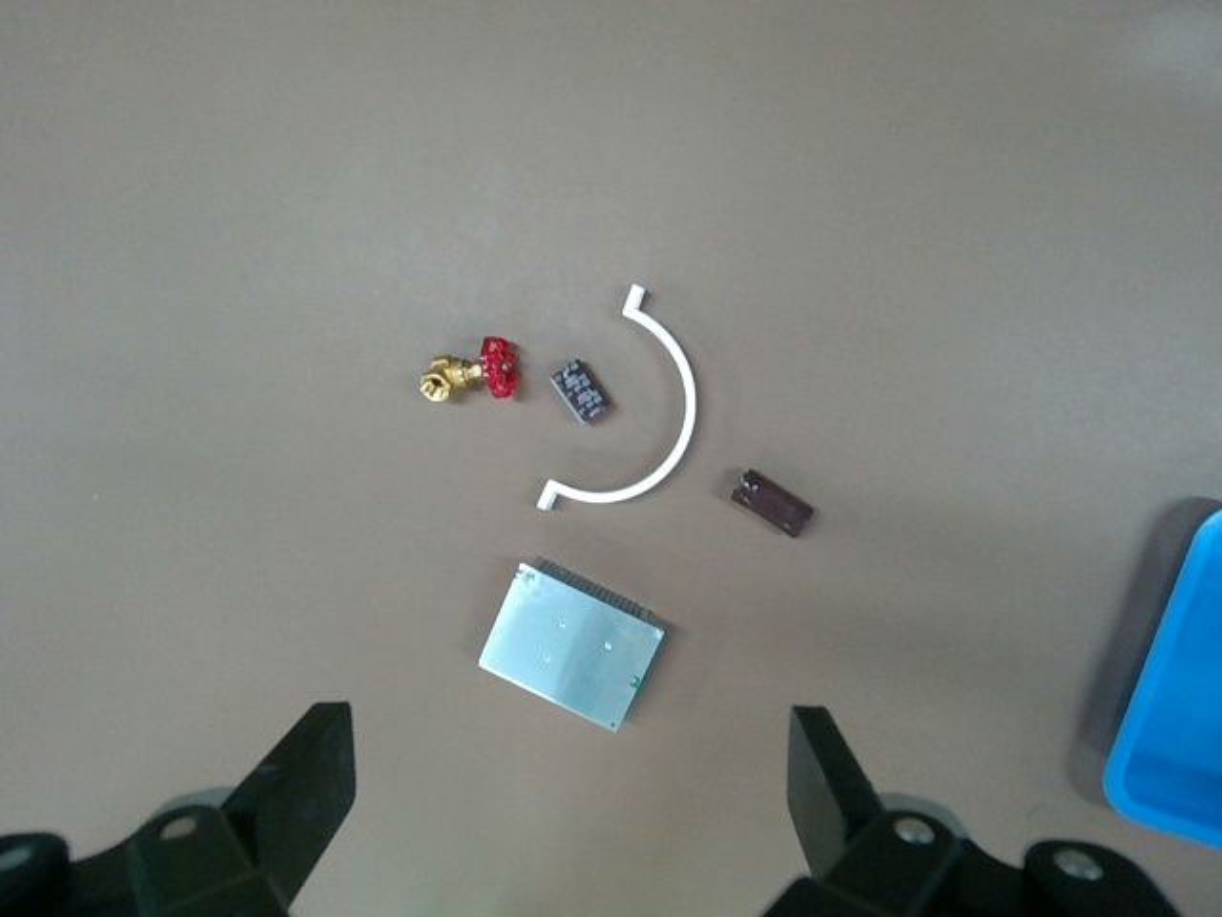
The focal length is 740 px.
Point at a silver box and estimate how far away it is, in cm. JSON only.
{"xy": [569, 640], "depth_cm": 61.1}
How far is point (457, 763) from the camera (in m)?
0.68
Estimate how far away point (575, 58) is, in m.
0.60
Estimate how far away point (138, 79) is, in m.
0.64
